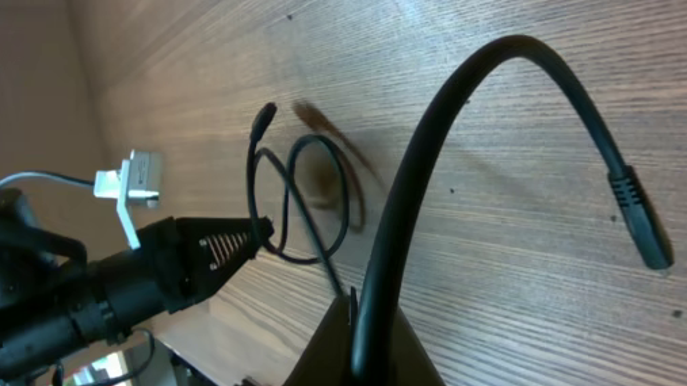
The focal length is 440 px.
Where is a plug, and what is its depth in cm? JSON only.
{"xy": [649, 237], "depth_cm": 22.0}
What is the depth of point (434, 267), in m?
0.33
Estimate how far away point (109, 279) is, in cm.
30.6
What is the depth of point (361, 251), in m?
0.38
